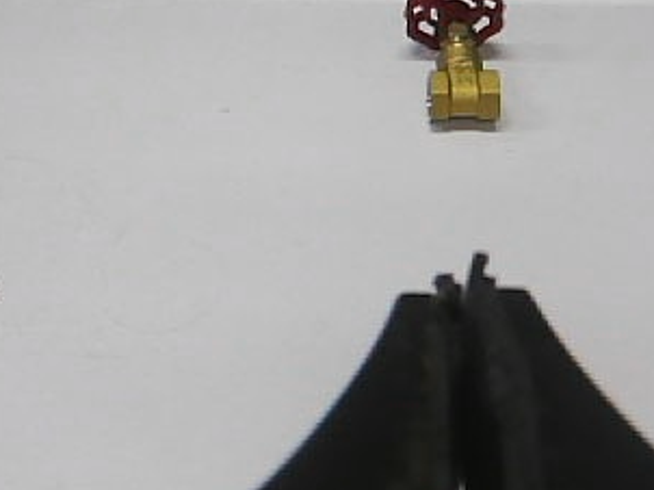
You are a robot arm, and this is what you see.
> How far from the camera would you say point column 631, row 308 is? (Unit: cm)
43.1
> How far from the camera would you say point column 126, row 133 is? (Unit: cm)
51.4
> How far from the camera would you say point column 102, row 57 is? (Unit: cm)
55.6
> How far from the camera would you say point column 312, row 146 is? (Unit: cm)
50.5
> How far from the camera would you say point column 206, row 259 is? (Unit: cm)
45.6
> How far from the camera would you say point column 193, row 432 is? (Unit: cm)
39.8
